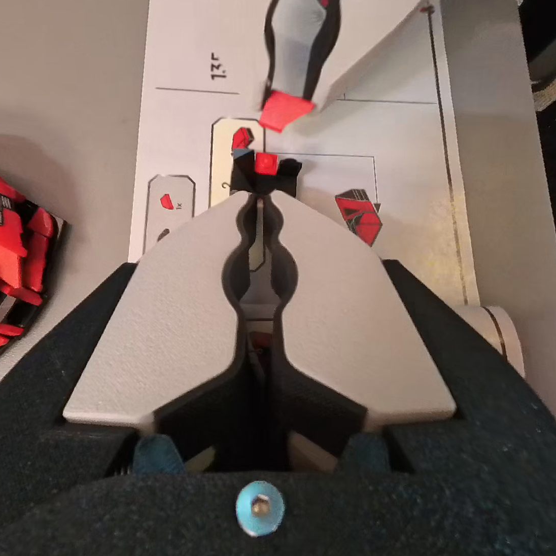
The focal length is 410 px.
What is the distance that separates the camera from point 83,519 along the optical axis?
52mm

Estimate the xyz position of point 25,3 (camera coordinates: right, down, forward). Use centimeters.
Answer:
(-10.1, -11.0, 14.6)

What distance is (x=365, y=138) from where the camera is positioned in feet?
0.518

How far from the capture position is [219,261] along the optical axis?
0.314ft

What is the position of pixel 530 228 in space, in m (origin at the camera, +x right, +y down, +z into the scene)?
(0.099, -0.021, 0.164)

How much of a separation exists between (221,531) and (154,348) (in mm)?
34

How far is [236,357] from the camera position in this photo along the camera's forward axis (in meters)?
0.075

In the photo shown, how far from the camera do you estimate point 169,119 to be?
0.148 metres

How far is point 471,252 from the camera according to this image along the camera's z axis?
0.518ft

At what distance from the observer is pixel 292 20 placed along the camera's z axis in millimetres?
160

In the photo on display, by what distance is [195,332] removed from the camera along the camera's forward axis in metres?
0.080

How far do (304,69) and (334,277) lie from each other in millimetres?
107

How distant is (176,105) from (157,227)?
0.050 meters

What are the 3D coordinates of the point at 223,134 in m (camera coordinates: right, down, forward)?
(-0.021, -0.056, 0.150)

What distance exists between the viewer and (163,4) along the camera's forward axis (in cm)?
15.4
